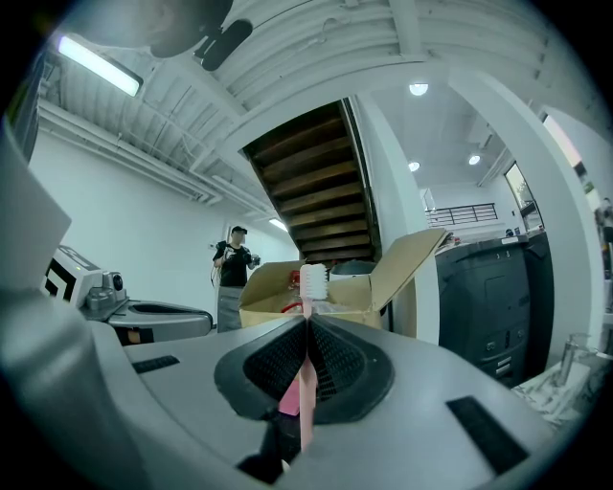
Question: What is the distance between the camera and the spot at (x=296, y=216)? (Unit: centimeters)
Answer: 219.2 centimeters

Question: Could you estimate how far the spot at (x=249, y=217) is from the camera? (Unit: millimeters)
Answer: 3128 millimeters

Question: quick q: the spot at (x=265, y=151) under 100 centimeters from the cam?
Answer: no

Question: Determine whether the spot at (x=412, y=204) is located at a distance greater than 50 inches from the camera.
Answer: no

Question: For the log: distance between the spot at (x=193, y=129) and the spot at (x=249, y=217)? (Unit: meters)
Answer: 2.078 meters

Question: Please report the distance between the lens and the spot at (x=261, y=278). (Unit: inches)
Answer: 23.7 inches

